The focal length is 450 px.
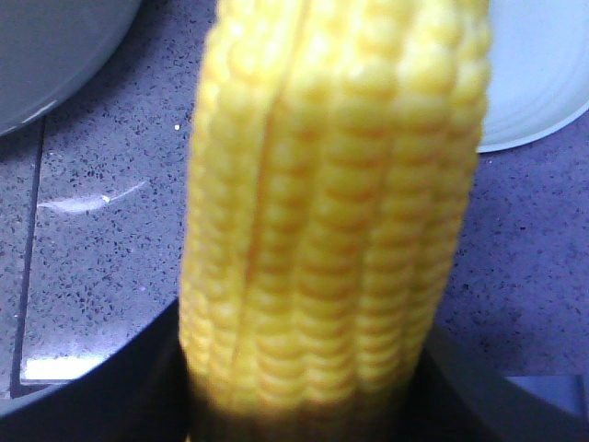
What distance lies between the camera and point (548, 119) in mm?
236

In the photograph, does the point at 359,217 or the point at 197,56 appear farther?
the point at 197,56

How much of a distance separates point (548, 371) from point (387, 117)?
0.218 m

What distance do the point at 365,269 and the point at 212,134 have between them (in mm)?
32

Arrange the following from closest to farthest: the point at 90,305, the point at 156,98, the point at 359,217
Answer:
the point at 359,217 → the point at 90,305 → the point at 156,98

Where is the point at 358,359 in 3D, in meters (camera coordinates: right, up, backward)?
(0.011, -0.027, -0.079)

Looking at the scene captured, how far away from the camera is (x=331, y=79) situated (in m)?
0.062

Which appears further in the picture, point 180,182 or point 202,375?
point 180,182

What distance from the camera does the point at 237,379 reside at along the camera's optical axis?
8.1 centimetres

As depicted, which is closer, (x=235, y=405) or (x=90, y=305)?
(x=235, y=405)

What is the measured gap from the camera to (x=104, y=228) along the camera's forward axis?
0.243 meters

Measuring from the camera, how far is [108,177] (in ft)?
0.818

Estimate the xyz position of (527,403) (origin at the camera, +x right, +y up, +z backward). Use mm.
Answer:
(35, -30, -69)

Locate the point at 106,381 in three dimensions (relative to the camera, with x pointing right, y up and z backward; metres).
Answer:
(-0.029, -0.028, -0.072)

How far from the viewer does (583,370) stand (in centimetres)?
22.5

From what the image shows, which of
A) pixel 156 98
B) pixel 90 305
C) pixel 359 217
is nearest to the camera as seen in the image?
pixel 359 217

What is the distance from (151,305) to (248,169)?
0.187m

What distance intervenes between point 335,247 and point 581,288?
21.8 centimetres

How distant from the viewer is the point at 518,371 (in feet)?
0.738

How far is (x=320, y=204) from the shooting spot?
0.068 metres

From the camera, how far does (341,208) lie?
0.068 meters

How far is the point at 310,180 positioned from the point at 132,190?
0.662 ft

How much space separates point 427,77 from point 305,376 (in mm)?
52
